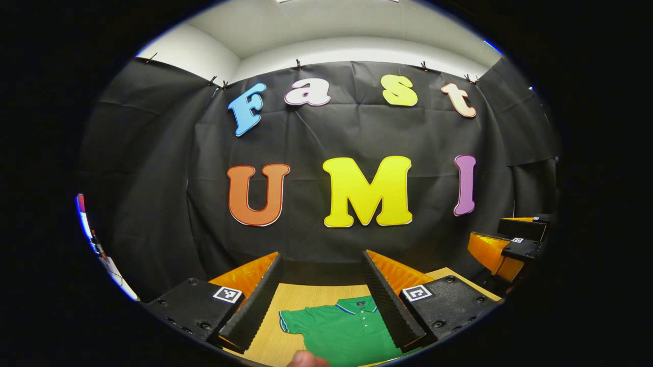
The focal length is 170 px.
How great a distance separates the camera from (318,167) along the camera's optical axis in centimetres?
64.0

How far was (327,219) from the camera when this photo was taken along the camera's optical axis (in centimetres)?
60.4

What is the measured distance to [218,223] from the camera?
0.625 m

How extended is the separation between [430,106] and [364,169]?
539 millimetres

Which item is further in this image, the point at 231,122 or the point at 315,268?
the point at 231,122

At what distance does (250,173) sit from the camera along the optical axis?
2.190ft

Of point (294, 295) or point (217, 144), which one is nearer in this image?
point (294, 295)

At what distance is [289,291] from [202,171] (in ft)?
2.457

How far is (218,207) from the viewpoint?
63.8 cm

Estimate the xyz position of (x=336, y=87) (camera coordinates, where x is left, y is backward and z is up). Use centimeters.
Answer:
(-6.1, -67.5, 56.3)

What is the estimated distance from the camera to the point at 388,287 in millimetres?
78

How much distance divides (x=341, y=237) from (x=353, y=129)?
0.495m

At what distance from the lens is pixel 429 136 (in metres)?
0.587

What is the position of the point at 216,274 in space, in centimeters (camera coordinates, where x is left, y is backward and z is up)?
(57.1, -58.8, -52.9)

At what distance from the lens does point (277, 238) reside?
610mm

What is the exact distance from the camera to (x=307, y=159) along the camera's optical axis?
65.2cm

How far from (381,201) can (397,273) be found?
528 mm

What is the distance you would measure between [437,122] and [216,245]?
4.137 feet

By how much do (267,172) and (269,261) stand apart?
59.1 cm

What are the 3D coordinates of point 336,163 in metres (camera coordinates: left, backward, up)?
(-0.045, -0.627, 0.102)
